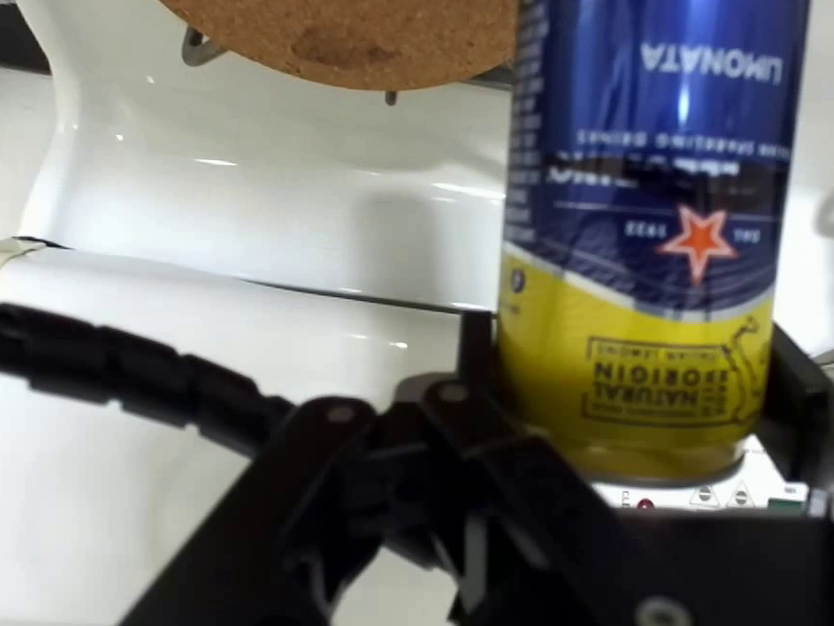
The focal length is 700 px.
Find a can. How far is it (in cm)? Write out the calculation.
Location: (661, 20)
Endpoints: (506, 196), (781, 215)
Size in the image = sqrt((781 - 506)^2 + (215 - 196)^2) = 276 px
Actual size ≈ 5.1 cm
Distance = focal length * actual size / size in the image = 700 * 5.1 / 276 = 12.9 cm
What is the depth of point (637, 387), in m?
0.126
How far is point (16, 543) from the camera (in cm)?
30.7
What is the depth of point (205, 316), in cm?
35.3
